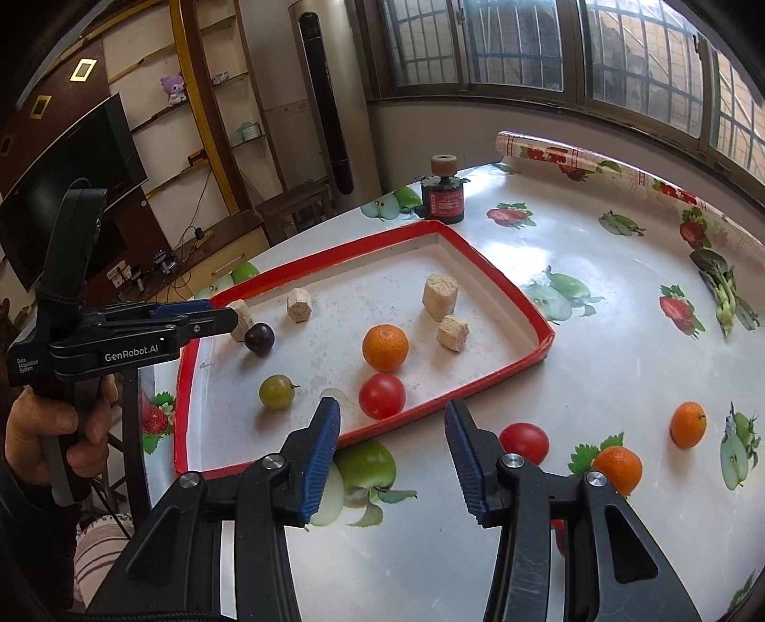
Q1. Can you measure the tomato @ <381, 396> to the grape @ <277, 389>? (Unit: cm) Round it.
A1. 8 centimetres

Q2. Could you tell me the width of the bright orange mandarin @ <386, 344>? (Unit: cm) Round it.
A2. 3 centimetres

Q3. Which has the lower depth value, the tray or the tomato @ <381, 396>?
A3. the tomato

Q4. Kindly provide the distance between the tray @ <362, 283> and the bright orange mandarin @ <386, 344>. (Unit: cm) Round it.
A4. 11 centimetres

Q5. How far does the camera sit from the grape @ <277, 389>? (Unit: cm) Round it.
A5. 20 centimetres

